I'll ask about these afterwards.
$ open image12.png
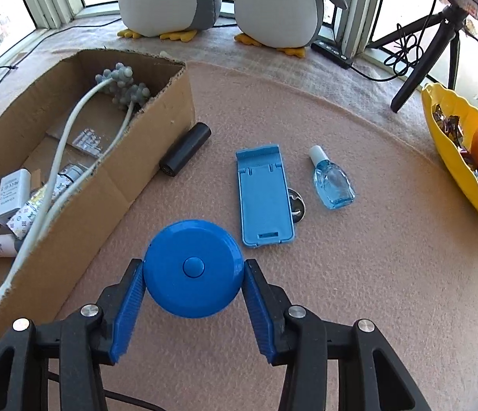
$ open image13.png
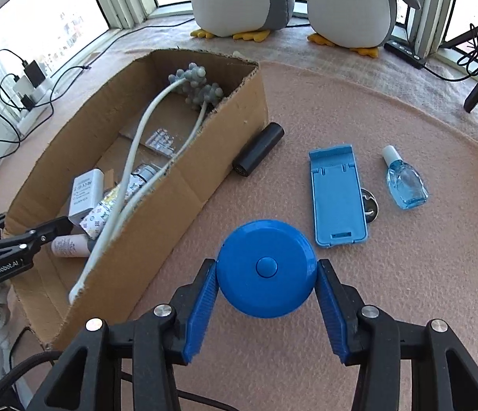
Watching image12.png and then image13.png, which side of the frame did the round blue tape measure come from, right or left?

left

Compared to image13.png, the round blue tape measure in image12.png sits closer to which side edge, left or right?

left

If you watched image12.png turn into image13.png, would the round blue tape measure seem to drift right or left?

right

